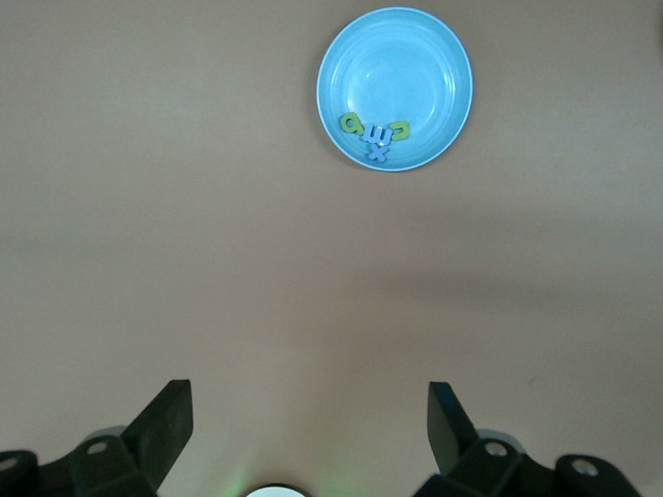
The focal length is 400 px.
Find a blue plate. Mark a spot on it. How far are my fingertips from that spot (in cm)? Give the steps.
Where the fingertips would meet: pixel (309, 404), depth ≈ 16.4 cm
Blue plate: pixel (397, 67), depth ≈ 52.5 cm
Ahead = object depth - fingertip depth = 52.5 - 16.4 = 36.1 cm
Right of the fingertips ≈ 9.2 cm
Down from the fingertips ≈ -30.5 cm
Distance = sqrt(ahead^2 + right^2 + down^2) = sqrt(36.1^2 + 9.2^2 + (-30.5)^2) = 48.1 cm
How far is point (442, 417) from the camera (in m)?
0.127
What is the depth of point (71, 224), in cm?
58.1
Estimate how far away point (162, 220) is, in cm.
57.8
